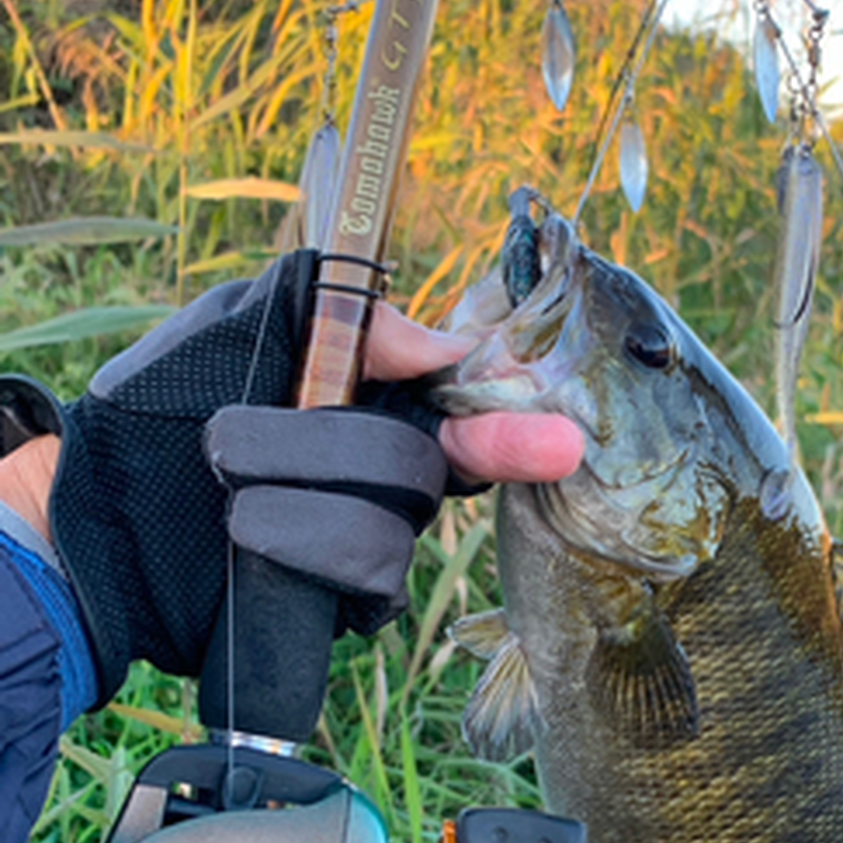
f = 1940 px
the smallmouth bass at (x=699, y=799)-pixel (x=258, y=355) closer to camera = Pixel (x=258, y=355).
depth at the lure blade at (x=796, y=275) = 45.8 cm.
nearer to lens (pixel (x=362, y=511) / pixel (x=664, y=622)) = Pixel (x=362, y=511).
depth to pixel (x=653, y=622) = 48.5 cm.
